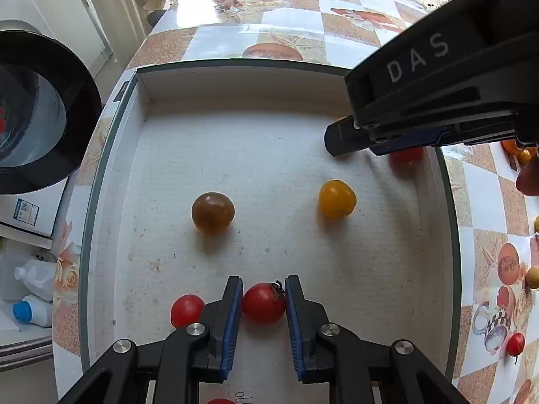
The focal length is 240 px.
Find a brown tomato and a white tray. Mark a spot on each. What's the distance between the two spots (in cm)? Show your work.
Brown tomato: at (213, 212), depth ≈ 12.0 cm
White tray: at (120, 172), depth ≈ 13.4 cm
Difference in the image plane ≈ 7.1 cm
Depth difference = 13.4 - 12.0 = 1.4 cm
Distance = sqrt(difference in the image plane^2 + depth difference^2) = sqrt(7.1^2 + 1.4^2) = 7.2 cm
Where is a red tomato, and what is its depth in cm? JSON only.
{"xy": [263, 303], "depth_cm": 11.4}
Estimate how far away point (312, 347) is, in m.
0.07
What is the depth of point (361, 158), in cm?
15.4
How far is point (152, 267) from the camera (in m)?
0.13
